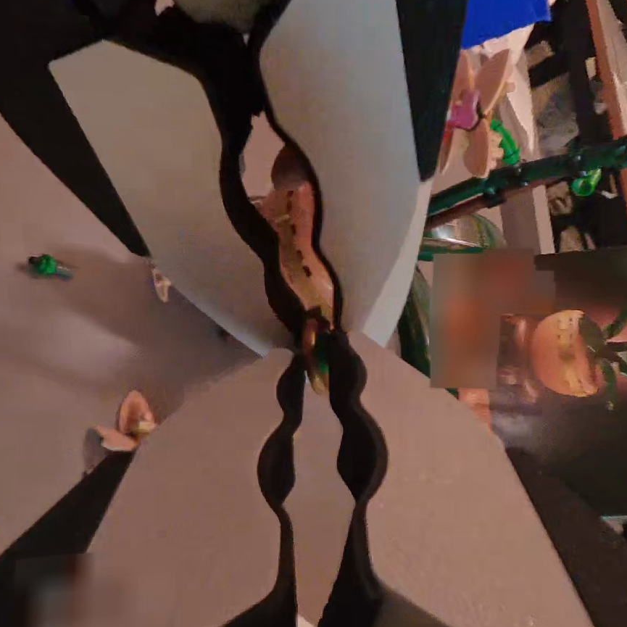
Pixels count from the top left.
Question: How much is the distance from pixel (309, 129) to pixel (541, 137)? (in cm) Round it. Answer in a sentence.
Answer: In the real scene, pixel (309, 129) and pixel (541, 137) are separated by 324 centimeters, point to point.

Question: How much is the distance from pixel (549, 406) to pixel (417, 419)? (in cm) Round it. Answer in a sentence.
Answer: In the real scene, pixel (549, 406) and pixel (417, 419) are separated by 32 centimeters, point to point.

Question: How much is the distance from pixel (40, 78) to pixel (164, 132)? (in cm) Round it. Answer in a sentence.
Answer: In the real scene, pixel (40, 78) and pixel (164, 132) are separated by 2 centimeters, point to point.

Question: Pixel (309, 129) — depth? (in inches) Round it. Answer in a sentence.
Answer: Relative to the camera, pixel (309, 129) sits at a depth of 5 inches.

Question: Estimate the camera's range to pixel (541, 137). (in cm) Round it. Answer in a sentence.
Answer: In this image, the depth of pixel (541, 137) is roughly 304 centimeters.

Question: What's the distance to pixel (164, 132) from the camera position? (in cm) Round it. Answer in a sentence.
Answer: Measured from the camera, pixel (164, 132) is 12 centimeters away.

